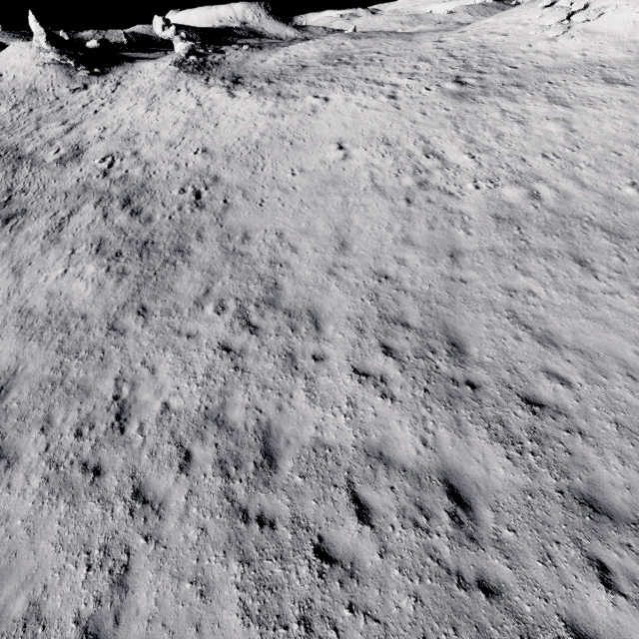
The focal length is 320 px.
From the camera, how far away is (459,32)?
30.2 meters

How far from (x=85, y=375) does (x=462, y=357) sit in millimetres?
10791

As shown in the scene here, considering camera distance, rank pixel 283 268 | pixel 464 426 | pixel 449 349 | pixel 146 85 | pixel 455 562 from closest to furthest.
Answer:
pixel 455 562
pixel 464 426
pixel 449 349
pixel 283 268
pixel 146 85

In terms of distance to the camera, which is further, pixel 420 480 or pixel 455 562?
pixel 420 480

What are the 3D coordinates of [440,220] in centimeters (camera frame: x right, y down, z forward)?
(501, -410, 1319)

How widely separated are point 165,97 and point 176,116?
6062mm

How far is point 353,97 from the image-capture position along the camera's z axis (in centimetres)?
2258

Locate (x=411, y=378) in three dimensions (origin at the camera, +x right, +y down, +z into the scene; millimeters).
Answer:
(2425, 1560, 8391)

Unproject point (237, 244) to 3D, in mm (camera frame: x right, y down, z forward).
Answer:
(-3356, -3071, 13016)

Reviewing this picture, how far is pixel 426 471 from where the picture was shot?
6836 millimetres

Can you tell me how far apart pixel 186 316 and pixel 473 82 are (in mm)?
23983

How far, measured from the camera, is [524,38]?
79.9ft

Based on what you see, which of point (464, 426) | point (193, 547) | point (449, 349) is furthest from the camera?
point (449, 349)

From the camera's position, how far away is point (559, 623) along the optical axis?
16.6 feet

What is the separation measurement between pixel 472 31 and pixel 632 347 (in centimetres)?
3411

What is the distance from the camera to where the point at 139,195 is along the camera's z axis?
16172 millimetres

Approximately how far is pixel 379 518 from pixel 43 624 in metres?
6.21

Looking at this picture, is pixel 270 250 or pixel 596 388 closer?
pixel 596 388

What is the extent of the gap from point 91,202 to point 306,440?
16.6 metres

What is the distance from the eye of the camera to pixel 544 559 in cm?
562

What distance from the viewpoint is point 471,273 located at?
435 inches

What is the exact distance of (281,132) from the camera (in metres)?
20.0

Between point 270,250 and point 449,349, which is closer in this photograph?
point 449,349
